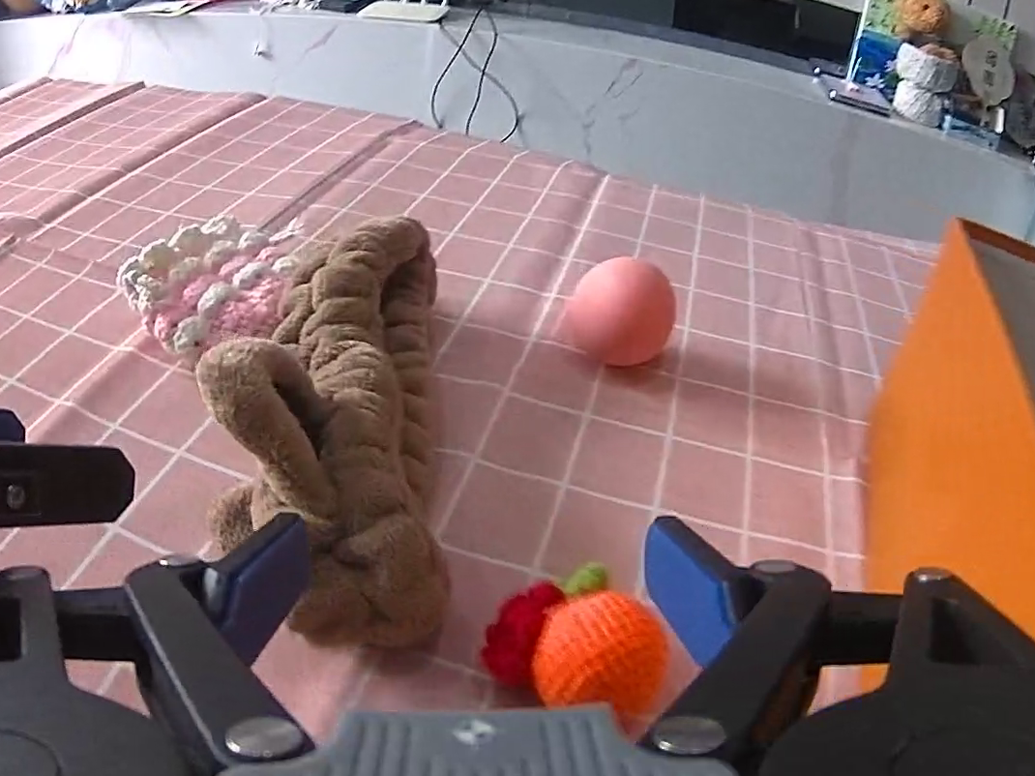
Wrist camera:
The pink ball width (mm)?
49 mm
Compare the pink ball with the orange box at 1009,400: which one is closer to the camera?
the orange box
